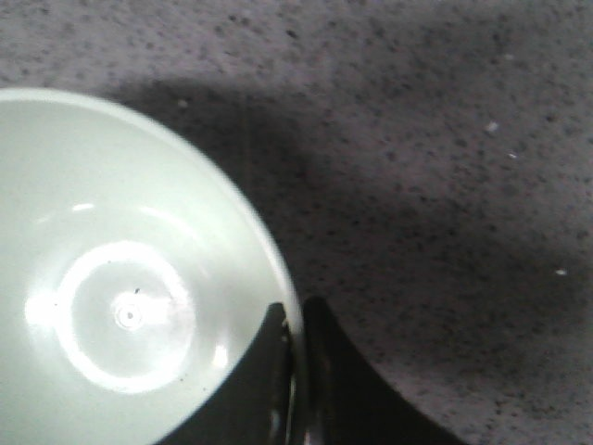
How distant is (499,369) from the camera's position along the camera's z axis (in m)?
0.164

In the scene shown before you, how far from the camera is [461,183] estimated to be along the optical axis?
6.44 inches

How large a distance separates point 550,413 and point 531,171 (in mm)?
87

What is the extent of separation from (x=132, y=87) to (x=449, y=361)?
0.502ft

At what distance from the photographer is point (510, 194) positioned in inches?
6.40

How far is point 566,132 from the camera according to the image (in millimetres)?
161

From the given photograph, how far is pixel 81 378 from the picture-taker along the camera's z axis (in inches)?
6.16

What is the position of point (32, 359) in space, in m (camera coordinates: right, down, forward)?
(-0.086, 0.049, 0.152)

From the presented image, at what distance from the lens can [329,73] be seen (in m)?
0.166

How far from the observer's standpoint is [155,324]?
15.8 cm

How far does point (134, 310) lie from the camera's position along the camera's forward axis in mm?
158

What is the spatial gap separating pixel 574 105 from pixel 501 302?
7.4 cm

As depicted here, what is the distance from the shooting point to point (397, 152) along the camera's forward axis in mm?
165

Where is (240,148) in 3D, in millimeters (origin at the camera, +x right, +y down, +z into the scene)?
(-20, -23, 168)

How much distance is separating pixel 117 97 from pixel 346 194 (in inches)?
3.63

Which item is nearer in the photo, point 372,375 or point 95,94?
point 372,375

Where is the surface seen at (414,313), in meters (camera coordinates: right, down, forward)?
(0.044, 0.037, 0.166)

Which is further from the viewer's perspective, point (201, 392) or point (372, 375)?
point (201, 392)

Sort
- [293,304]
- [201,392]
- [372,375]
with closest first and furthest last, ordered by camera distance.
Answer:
[372,375], [293,304], [201,392]

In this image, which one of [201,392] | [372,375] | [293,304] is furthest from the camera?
[201,392]

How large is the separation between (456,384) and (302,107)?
4.51 inches

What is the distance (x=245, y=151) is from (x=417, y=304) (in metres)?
0.084
